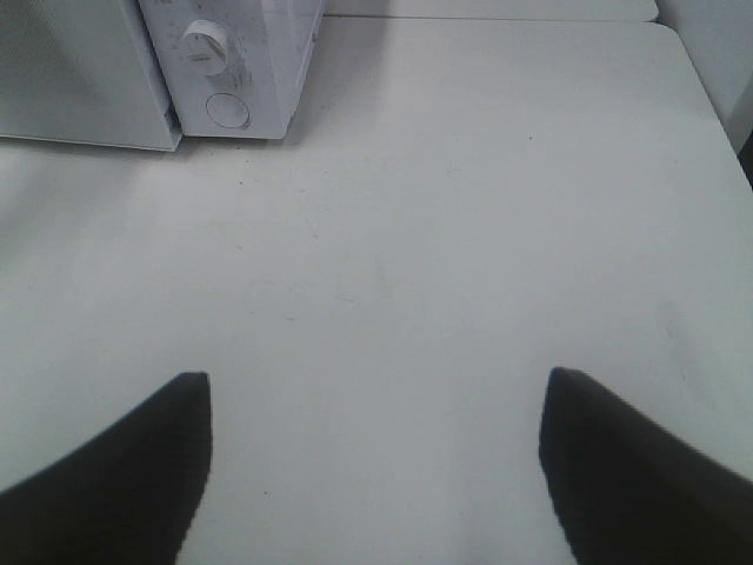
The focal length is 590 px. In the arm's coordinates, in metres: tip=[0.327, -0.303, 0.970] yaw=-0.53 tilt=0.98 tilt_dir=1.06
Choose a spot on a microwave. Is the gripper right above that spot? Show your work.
Microwave: pixel (253, 48)
Going straight down, the gripper lands: below the image
Offset right in the image ≈ -0.094 m
Offset up in the image ≈ 0.355 m
Image right, in the arm's axes = (cos(yaw), sin(yaw)) = (cos(-0.53), sin(-0.53)) = (0.863, -0.506)
Image up, in the arm's axes = (-sin(yaw), cos(yaw)) = (0.506, 0.863)
Move = offset right * image right + offset up * image up = -0.094 * (0.863, -0.506) + 0.355 * (0.506, 0.863) = (0.099, 0.354) m
Target = tip + move = (0.327, -0.303) + (0.099, 0.354) = (0.426, 0.051) m
Distance to move = sqrt(0.099^2 + 0.354^2) = 0.368 m
Lined up (within 0.02 m)? 0.368 >= 0.02, so no
